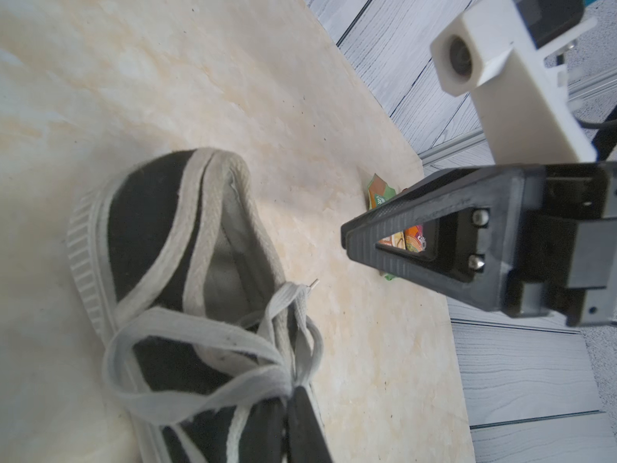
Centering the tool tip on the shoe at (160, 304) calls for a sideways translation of 36mm left.
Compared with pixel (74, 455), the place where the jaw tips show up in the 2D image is higher.
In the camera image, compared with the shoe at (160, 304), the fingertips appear lower.
